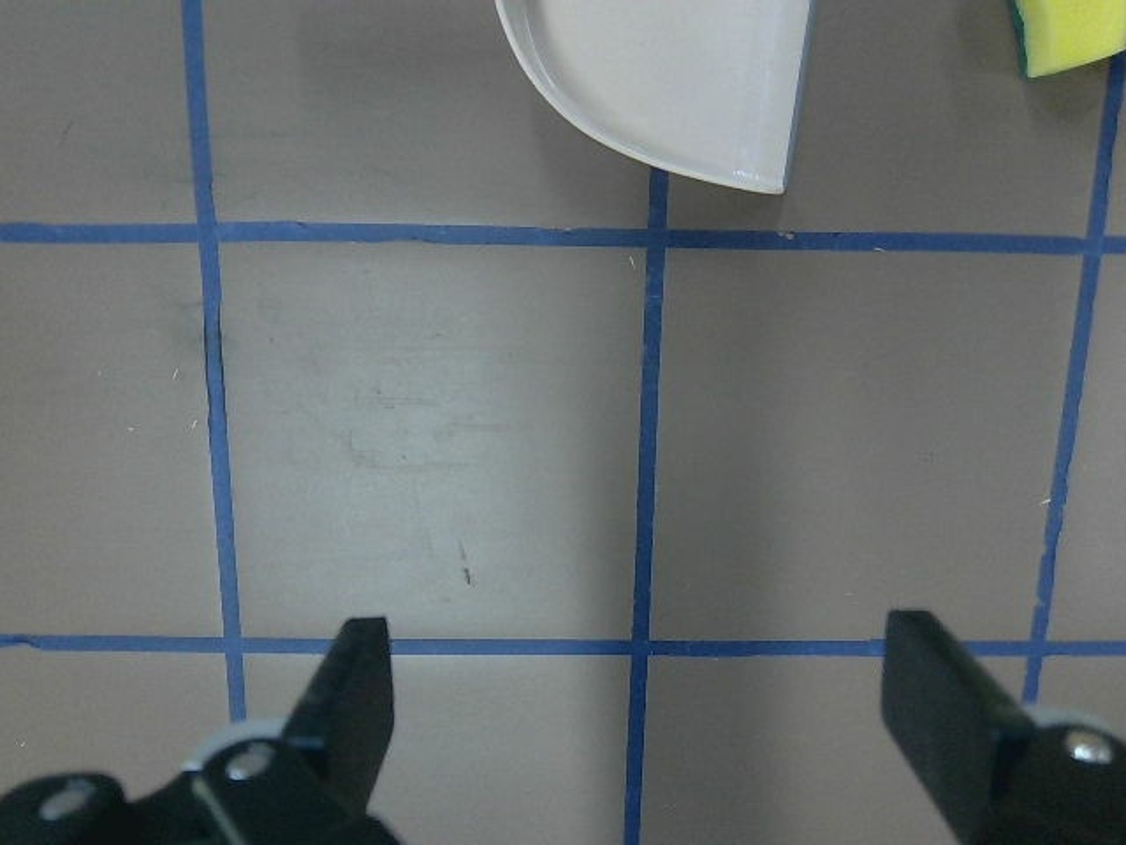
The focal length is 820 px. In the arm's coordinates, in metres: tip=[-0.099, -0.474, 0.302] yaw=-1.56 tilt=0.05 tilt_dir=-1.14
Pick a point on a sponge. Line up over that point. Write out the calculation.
Sponge: pixel (1061, 34)
Going straight down, the gripper lands at: (587, 388)
Gap right in the image ≈ 0.236 m
Gap up in the image ≈ 0.176 m
Image right, in the arm's axes = (cos(yaw), sin(yaw)) = (cos(-1.56), sin(-1.56)) = (0.011, -1.000)
Image up, in the arm's axes = (-sin(yaw), cos(yaw)) = (1.000, 0.011)
Move = gap right × image right + gap up × image up = 0.236 × (0.011, -1.000) + 0.176 × (1.000, 0.011) = (0.179, -0.234) m
Goal = tip + move = (-0.099, -0.474) + (0.179, -0.234) = (0.080, -0.708) m
Length of the move = √(0.179² + (-0.234)²) = 0.295 m
Lined up to begin with (within 0.02 m)? 0.295 ≥ 0.02, so no
